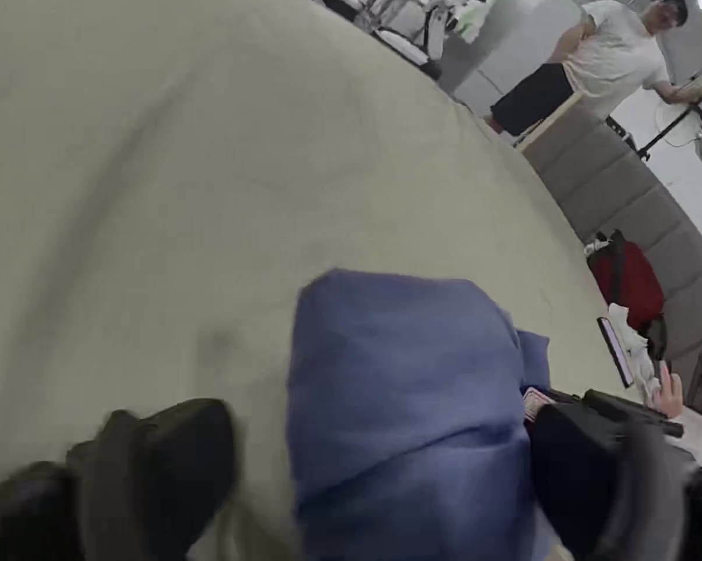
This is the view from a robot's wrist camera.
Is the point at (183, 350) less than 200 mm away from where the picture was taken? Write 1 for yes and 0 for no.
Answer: 1
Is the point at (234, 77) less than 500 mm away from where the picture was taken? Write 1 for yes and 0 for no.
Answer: 1
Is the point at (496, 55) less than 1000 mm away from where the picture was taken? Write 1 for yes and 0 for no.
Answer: 0
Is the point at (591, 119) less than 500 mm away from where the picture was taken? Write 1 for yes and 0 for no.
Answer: 0
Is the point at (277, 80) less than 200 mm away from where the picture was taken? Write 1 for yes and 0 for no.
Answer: 0
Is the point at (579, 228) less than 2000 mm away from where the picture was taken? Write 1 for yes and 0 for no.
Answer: 1
